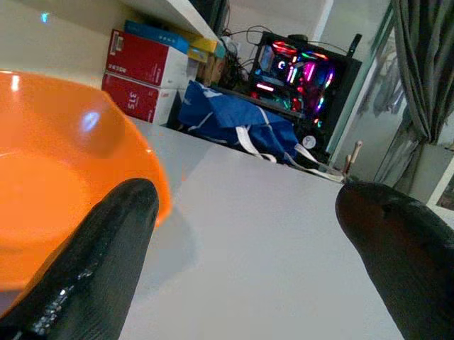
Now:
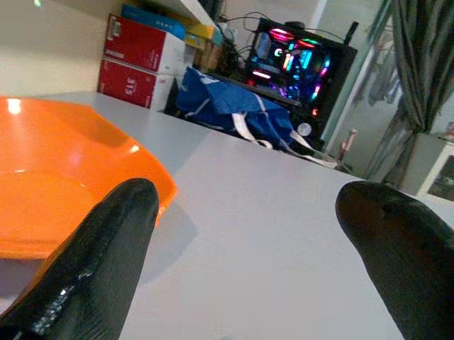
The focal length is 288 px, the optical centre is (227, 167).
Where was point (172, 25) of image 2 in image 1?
[175, 39]
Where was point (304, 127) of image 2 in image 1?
[309, 140]
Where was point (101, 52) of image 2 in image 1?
[104, 67]
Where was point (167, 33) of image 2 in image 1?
[170, 47]
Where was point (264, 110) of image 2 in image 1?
[268, 123]
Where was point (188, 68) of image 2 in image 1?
[191, 81]
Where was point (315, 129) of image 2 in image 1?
[320, 141]
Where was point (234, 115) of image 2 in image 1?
[237, 128]
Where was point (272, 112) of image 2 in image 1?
[275, 125]
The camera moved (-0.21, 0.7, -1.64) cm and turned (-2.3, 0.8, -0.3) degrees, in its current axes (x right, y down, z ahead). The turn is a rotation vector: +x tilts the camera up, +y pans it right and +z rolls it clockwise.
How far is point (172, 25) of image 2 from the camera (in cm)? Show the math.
Match in image 1: (175, 39)
Lens distortion: small
Corrected for the turn = (175, 39) rotated by (2.3, -0.8, 0.3) degrees = (171, 24)
Shift in x = 171 − 172 = -1 px, too small to triangulate
Depth ≈ 76.1 cm
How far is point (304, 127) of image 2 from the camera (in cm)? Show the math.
Match in image 1: (309, 140)
Lens distortion: small
Corrected for the turn = (309, 140) rotated by (2.3, -0.8, 0.3) degrees = (305, 129)
Shift in y = 129 − 127 = 2 px, too small to triangulate
Depth ≈ 102.7 cm
